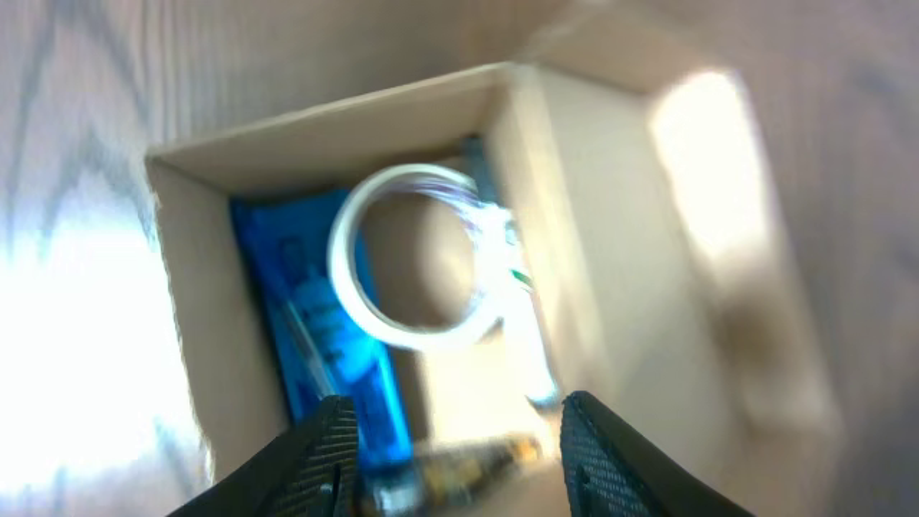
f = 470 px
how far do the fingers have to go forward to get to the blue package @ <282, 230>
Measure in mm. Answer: About 156 mm.
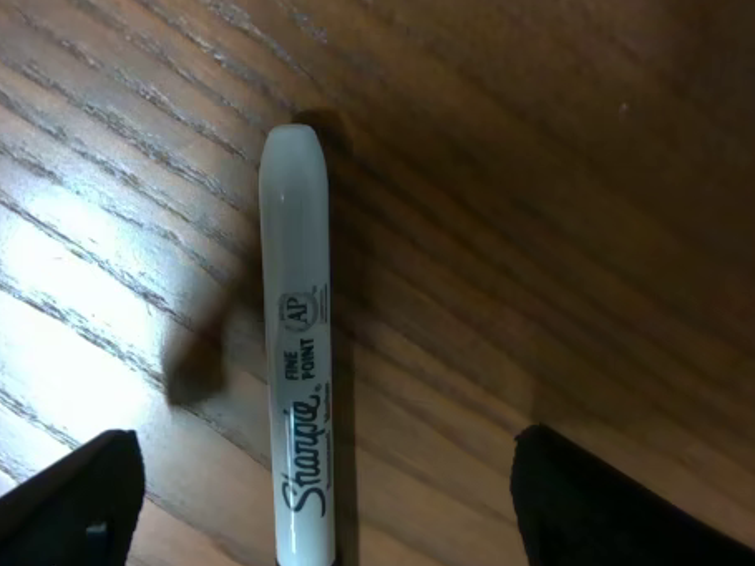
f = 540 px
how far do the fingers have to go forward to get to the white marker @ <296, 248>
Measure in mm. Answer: About 9 mm.
